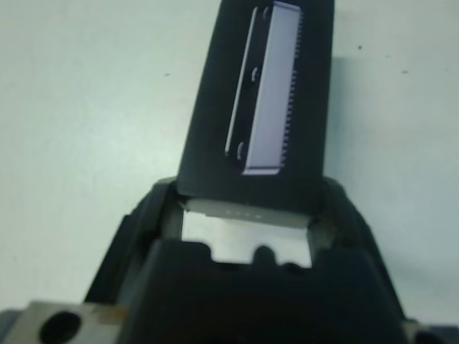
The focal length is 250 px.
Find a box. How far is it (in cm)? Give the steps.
Location: (252, 166)
Opposite edges: (195, 104), (327, 114)
Apparent size = √((327 - 195)² + (114 - 104)²) = 132 px
Real size ≈ 5.5 cm
Depth = focal length · real size / apparent size = 250 · 5.5 / 132 = 10.4 cm
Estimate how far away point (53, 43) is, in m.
0.188
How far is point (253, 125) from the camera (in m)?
0.100
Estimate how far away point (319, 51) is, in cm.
10.6
